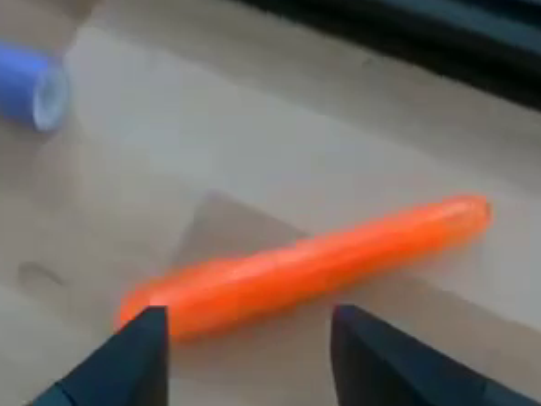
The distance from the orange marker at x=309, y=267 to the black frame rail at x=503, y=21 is 81 millimeters.
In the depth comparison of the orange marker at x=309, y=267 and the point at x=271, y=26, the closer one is the orange marker at x=309, y=267.
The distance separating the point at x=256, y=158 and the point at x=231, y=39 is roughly 37 millimeters.
